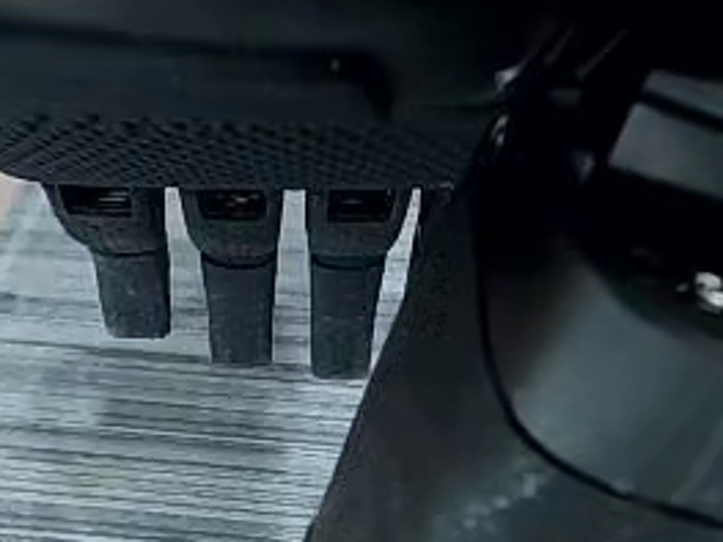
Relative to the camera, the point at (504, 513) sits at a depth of 6.7 cm.
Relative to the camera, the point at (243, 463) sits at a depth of 54.3 cm.
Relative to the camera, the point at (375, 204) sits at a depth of 11.9 cm.
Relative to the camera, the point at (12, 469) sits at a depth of 53.8 cm.
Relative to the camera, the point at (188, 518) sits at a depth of 53.3 cm.
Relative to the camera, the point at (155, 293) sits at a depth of 15.4 cm.
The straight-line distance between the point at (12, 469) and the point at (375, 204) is 50.1 cm.
